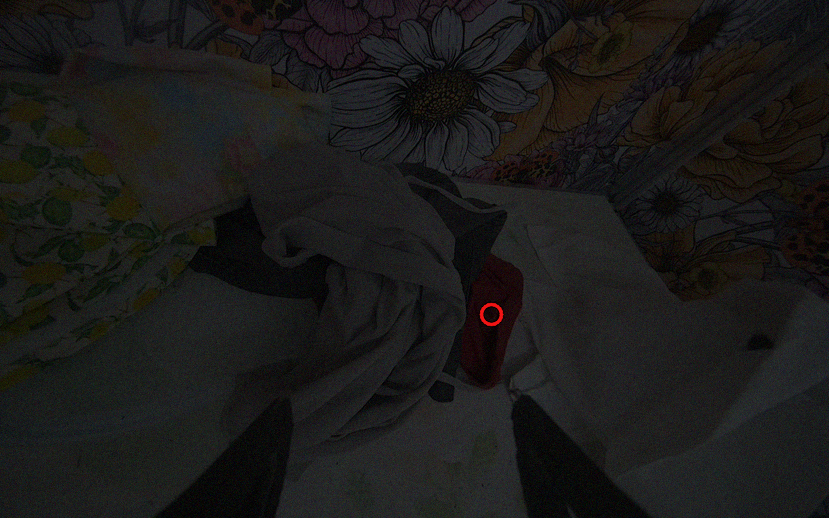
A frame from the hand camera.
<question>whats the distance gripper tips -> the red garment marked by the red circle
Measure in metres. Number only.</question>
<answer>0.32</answer>
